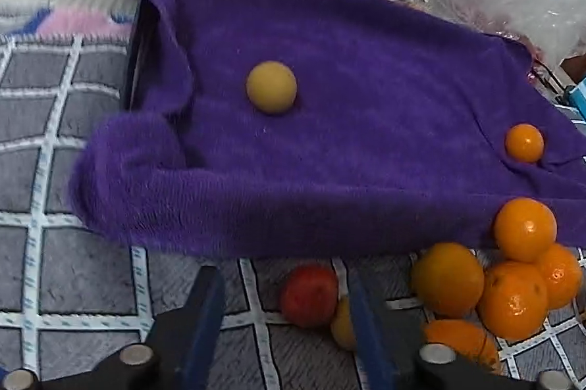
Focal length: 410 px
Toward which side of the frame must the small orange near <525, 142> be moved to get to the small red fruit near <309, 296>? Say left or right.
left
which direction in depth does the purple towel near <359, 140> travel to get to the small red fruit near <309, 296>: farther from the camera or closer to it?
closer
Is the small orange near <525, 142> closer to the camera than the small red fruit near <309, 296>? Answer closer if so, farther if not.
farther
